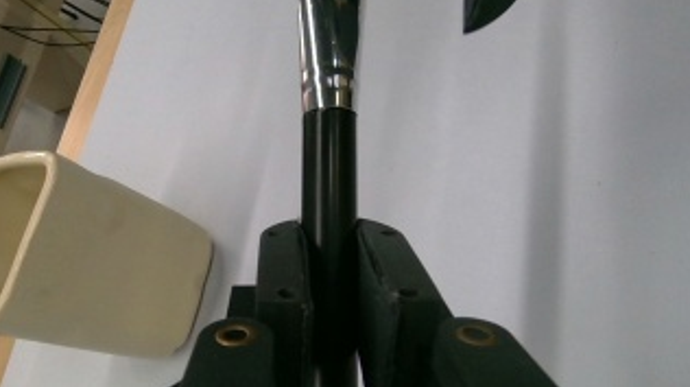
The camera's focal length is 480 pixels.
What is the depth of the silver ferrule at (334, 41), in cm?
9.6
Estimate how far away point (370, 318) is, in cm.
8.8
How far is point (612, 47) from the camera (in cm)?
18.9
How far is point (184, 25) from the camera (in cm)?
39.0
